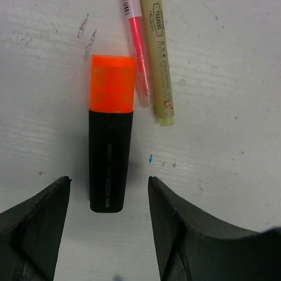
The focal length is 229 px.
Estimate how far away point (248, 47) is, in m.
0.146
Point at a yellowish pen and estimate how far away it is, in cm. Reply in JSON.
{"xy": [158, 64], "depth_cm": 14.0}
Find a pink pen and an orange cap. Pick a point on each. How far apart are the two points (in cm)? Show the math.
Pink pen: pixel (137, 56), depth ~ 13.8 cm
Orange cap: pixel (113, 82), depth ~ 13.1 cm
Gap in the image plane ~ 2.3 cm
Depth gap = 13.8 - 13.1 = 0.7 cm
Straight-line distance = sqrt(gap in the image plane**2 + depth gap**2) = sqrt(2.3**2 + 0.7**2) = 2.4 cm
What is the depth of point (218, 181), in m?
0.175
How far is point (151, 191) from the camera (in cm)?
13.4
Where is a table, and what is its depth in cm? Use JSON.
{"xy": [2, 88], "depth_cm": 14.1}
